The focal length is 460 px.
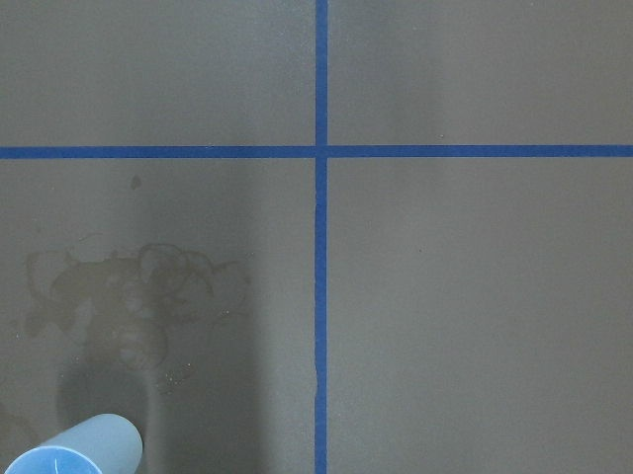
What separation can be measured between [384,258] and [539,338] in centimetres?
14.6

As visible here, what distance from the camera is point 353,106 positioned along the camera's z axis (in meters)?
0.381

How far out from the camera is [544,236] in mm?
380

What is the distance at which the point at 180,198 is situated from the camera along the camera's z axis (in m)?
0.382

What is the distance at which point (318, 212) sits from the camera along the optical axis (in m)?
0.381

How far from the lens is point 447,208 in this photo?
0.381 m

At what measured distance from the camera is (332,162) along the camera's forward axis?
38.1 cm

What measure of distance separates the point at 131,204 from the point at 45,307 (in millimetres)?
113

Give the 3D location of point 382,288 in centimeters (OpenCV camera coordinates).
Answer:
(5.5, 4.5, 38.1)

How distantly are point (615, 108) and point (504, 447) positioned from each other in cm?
29.9

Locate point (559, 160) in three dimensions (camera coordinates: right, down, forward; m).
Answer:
(0.202, -0.063, 0.380)

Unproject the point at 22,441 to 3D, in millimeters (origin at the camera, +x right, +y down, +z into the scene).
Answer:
(-249, 175, 383)

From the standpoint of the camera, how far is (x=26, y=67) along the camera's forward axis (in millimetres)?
382

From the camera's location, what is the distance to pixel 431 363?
1.252ft

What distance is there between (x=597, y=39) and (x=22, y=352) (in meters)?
0.549

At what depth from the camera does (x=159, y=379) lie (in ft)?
1.255

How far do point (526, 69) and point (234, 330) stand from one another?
327mm

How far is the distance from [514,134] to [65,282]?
396 mm
